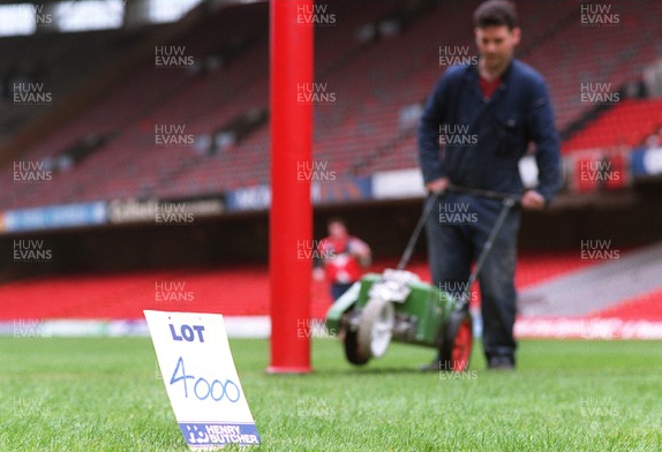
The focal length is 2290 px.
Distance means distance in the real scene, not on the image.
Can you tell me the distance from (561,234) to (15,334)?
356 inches

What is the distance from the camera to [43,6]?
4704 centimetres

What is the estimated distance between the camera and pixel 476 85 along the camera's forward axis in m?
12.4

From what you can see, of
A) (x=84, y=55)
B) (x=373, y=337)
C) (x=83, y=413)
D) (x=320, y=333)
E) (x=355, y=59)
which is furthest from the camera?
(x=84, y=55)

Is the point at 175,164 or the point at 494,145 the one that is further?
the point at 175,164

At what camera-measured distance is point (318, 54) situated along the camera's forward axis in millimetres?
47471

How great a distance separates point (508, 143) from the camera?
488 inches

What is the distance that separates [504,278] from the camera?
12.2m

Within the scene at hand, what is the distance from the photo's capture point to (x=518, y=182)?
12550mm

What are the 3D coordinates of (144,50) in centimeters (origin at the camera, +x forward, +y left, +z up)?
(5698, 464, 438)

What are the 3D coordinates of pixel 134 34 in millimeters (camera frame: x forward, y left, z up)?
(58980, 5066, 4947)

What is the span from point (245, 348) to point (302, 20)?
11.1 m

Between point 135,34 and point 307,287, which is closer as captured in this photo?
point 307,287

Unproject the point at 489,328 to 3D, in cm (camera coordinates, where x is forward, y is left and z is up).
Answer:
(1237, -86, -55)

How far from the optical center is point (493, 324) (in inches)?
485

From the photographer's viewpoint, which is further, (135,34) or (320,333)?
(135,34)

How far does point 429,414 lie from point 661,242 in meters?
24.5

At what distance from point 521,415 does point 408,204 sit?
31.2 m

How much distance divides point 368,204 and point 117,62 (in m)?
19.8

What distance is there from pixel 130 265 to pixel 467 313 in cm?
3905

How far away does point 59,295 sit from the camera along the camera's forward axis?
48.2 m

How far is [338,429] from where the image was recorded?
22.6 feet

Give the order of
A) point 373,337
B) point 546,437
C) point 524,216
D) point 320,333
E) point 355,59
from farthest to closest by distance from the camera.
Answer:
point 355,59 → point 524,216 → point 320,333 → point 373,337 → point 546,437
